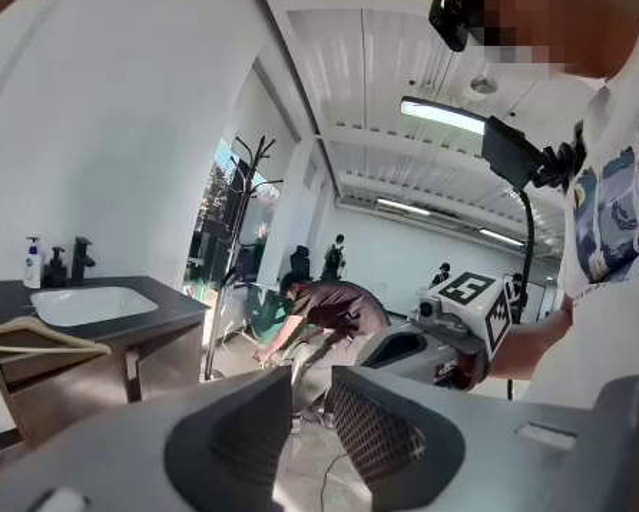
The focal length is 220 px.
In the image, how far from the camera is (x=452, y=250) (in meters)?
4.496

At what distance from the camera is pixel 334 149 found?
3.719m

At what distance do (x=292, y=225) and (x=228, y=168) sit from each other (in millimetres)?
1644

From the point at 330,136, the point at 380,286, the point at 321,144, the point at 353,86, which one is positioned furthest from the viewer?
the point at 380,286

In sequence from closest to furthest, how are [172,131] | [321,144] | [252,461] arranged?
[252,461] → [172,131] → [321,144]

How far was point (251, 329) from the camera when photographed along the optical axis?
218.9 centimetres

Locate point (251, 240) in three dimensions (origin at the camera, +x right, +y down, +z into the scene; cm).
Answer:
(-84.2, -19.9, 260.5)

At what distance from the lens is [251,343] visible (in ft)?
7.073

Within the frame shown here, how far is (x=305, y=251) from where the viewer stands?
3.820 metres

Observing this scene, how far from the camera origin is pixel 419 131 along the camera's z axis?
2558 millimetres

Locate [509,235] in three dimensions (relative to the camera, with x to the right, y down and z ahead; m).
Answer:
(4.613, -0.517, 4.320)

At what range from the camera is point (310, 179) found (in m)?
3.789

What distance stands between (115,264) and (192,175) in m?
0.664

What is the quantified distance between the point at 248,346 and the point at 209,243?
111.9 cm

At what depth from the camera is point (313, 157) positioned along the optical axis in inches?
139.37

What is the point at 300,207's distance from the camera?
3.551 meters

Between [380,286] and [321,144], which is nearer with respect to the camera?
[321,144]

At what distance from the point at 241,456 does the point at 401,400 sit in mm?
68

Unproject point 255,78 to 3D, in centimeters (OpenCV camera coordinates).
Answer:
(-59.6, -170.7, 169.7)

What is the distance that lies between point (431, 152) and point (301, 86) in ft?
6.648

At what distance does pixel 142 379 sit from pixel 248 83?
2.278 m

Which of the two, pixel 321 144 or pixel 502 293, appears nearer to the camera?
pixel 502 293

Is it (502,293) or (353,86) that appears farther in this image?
(353,86)
